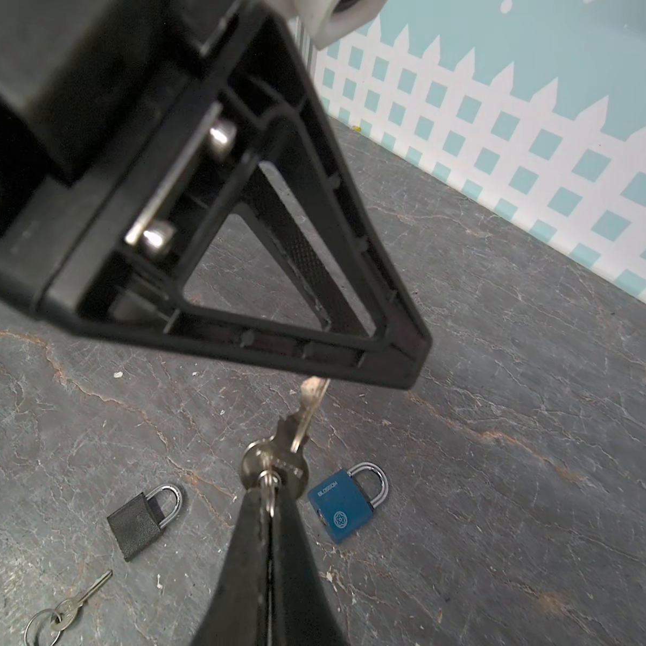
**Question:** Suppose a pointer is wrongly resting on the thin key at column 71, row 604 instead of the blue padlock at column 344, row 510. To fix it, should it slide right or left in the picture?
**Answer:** Right

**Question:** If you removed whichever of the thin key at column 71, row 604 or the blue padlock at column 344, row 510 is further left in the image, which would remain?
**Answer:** The blue padlock

